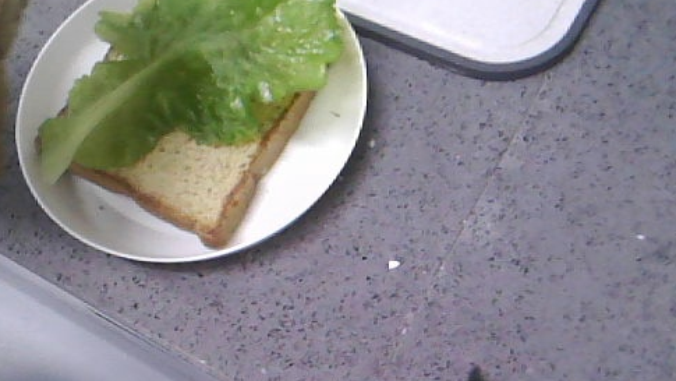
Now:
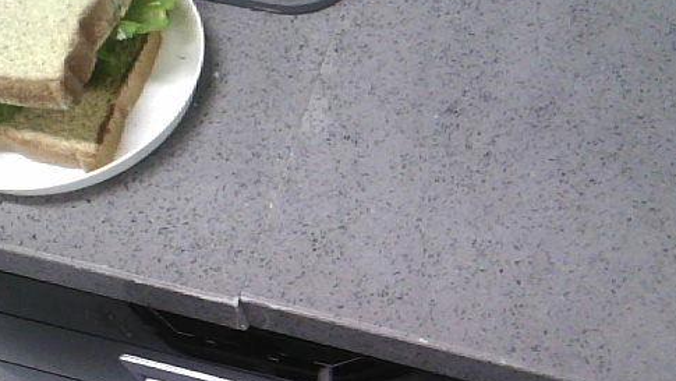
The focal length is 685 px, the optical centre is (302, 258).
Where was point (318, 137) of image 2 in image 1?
[479, 253]
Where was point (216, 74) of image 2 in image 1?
[372, 143]
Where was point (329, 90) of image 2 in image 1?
[506, 191]
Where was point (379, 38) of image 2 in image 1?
[585, 132]
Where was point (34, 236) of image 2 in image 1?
[135, 305]
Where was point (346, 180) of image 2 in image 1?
[503, 320]
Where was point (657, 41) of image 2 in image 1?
out of view
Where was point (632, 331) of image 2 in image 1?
out of view
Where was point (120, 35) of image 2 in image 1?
[269, 99]
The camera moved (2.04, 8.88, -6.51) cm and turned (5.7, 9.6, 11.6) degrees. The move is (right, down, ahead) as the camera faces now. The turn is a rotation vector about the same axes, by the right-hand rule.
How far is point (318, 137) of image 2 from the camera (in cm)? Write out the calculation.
Same point in image 1: (479, 253)
Lens distortion: small
Without the rotation = (479, 253) rotated by (-5.7, -9.6, -11.6) degrees = (364, 297)
Shift in y = 297 - 137 = 160 px
Pixels from centre = 297 - 258 = 39 px
Depth = (focal length * move down - pixels from centre * move ahead) / shift = (685 * 8.88 - 39 * (-6.51)) / 160 = (6082.8 - (-253.89)) / 160 = 6336.69 / 160 = 39.6 cm
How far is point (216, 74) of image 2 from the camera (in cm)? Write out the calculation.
Same point in image 1: (372, 143)
Lens distortion: small
Without the rotation = (372, 143) rotated by (-5.7, -9.6, -11.6) degrees = (240, 212)
Shift in y = 212 - 74 = 138 px
Pixels from centre = 212 - 258 = -46 px
Depth = (focal length * move down - pixels from centre * move ahead) / shift = (685 * 8.88 - (-46) * (-6.51)) / 138 = (6082.8 - 299.46) / 138 = 5783.34 / 138 = 41.9 cm
